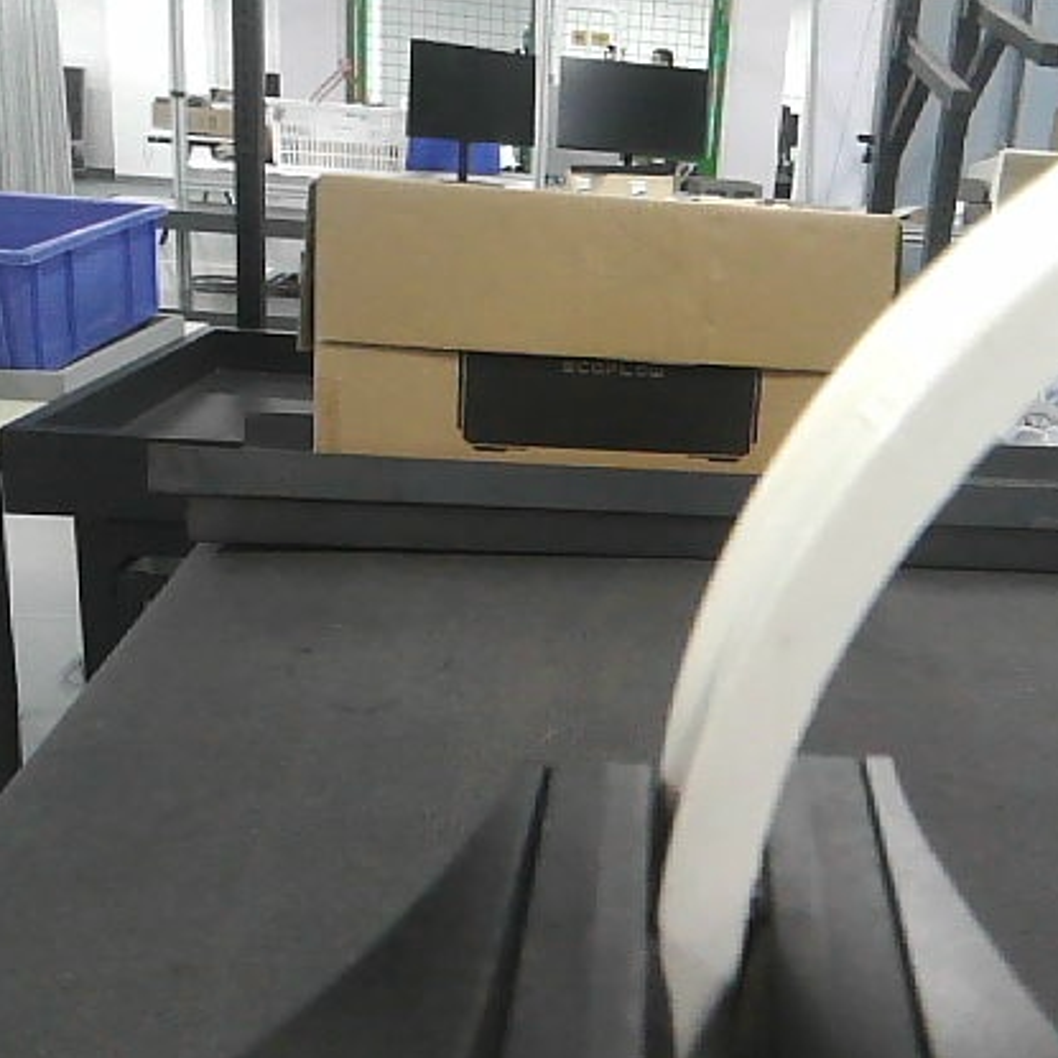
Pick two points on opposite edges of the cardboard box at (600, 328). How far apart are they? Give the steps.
Real size ≈ 20.7 cm
Opposite edges: (594, 463), (607, 198)
Size in the image = √((607 - 594)² + (463 - 198)²) = 265 px
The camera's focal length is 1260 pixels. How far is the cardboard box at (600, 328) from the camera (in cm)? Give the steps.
Distance from the camera = focal length · real size / size in the image = 1260 · 20.7 / 265 = 98.4 cm
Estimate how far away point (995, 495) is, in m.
1.022
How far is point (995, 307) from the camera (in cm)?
8.2
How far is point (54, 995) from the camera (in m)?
0.510
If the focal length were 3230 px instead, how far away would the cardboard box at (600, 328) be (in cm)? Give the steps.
Distance from the camera = focal length · real size / size in the image = 3230 · 20.7 / 265 = 252.3 cm
